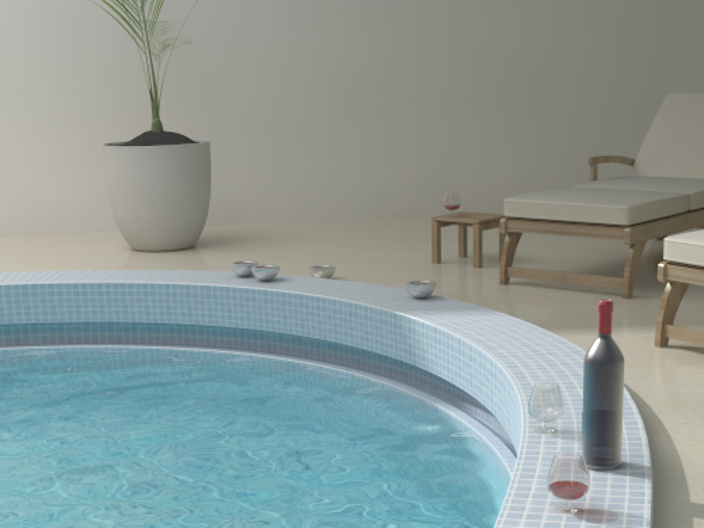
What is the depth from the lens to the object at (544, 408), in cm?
353.9
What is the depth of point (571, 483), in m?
2.87
